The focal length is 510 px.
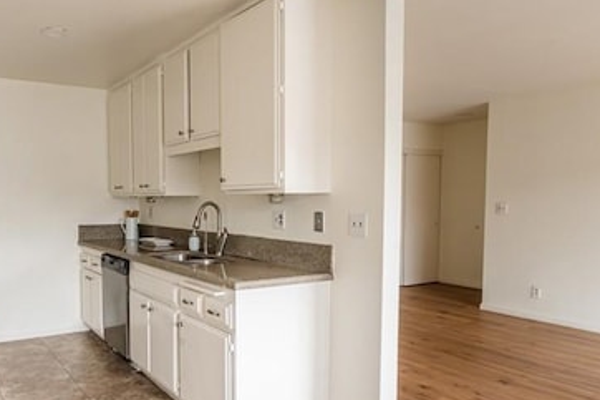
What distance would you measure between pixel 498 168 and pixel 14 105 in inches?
201

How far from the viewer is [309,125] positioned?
8.74 ft

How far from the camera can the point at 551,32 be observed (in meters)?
3.73

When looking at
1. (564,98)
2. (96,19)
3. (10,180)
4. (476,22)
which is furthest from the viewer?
(564,98)

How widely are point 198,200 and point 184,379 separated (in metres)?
1.58

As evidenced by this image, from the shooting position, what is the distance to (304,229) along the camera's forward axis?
9.52 feet

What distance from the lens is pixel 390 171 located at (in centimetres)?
247

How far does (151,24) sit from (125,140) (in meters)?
1.46

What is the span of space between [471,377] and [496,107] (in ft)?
11.3

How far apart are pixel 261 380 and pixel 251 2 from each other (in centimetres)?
196

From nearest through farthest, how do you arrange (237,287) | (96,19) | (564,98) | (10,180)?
(237,287) → (96,19) → (10,180) → (564,98)

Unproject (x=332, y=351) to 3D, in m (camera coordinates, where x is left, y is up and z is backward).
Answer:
(-0.16, -0.81, -2.72)

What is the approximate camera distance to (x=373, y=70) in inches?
98.7

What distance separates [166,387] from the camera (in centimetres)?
295

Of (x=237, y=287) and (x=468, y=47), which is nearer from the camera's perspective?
(x=237, y=287)

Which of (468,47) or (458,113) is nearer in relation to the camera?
(468,47)

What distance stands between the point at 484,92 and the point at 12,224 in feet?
15.9

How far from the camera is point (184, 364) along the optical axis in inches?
108

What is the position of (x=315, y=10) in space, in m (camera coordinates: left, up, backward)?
(-0.06, 0.96, -2.71)

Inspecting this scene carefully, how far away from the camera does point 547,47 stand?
161 inches

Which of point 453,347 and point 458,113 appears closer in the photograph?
point 453,347

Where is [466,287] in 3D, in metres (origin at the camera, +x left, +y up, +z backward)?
(-2.26, -1.25, -7.48)

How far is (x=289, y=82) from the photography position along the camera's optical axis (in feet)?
8.51
